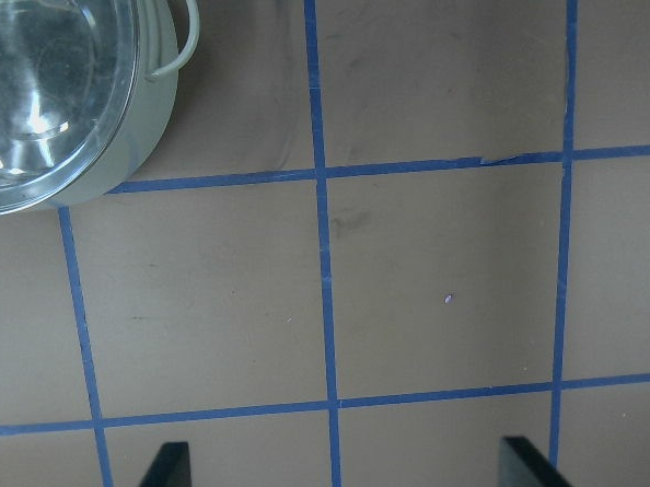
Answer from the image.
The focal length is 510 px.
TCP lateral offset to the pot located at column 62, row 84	18.5 centimetres left
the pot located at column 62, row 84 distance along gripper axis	22.0 centimetres
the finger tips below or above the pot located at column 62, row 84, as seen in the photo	below
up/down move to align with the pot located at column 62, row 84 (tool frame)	16.7 centimetres up
